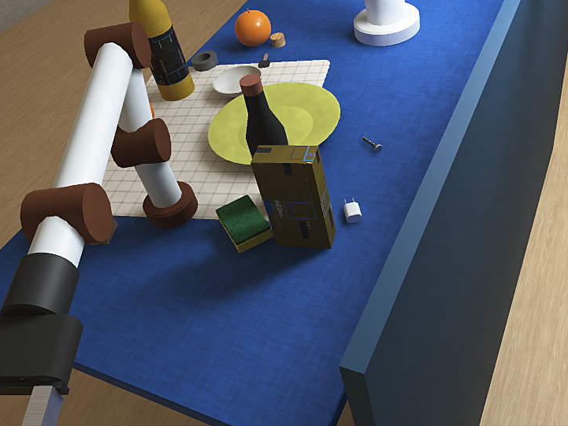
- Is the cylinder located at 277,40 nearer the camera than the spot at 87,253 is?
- No
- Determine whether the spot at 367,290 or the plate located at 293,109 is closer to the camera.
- The spot at 367,290
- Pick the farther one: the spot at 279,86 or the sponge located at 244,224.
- The spot at 279,86
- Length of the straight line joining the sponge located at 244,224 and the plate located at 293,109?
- Approx. 13.0 inches
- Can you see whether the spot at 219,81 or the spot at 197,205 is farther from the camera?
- The spot at 219,81
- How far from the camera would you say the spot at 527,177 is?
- Approx. 51.5 inches
